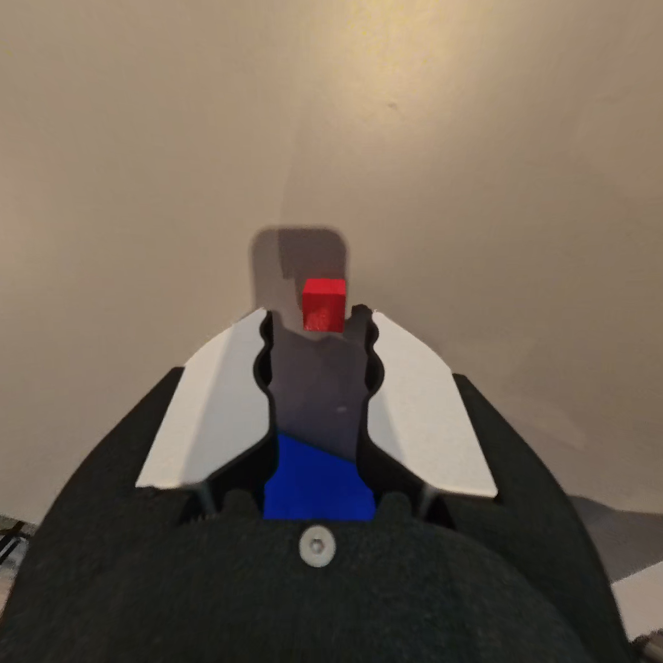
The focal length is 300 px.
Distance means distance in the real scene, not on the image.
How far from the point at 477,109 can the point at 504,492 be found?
0.135m

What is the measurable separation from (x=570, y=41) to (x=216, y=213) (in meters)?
0.149

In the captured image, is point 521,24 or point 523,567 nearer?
point 523,567

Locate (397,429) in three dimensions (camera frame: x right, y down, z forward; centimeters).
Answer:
(1.6, 2.4, 7.4)

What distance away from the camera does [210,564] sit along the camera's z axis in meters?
0.045

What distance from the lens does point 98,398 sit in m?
0.203

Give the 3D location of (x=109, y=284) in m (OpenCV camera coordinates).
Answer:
(-0.123, -0.025, 0.162)

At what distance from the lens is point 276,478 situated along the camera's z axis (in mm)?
177

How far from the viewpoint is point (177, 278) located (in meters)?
0.159

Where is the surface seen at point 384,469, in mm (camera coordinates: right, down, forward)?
(12, 31, 69)

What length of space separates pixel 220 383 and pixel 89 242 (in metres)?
0.129

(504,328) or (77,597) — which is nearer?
(77,597)

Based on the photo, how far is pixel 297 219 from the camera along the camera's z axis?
14.3 cm

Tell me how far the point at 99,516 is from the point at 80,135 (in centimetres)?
15.6

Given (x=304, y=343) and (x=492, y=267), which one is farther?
(x=304, y=343)

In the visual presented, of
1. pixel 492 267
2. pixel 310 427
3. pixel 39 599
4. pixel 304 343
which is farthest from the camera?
pixel 310 427

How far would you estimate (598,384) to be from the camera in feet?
0.597

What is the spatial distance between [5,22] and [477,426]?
8.48 inches

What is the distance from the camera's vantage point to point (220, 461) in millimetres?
64

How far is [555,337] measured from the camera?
16.8cm

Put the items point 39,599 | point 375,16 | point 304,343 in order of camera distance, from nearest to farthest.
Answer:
1. point 39,599
2. point 375,16
3. point 304,343

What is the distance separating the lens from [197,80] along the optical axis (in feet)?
0.392
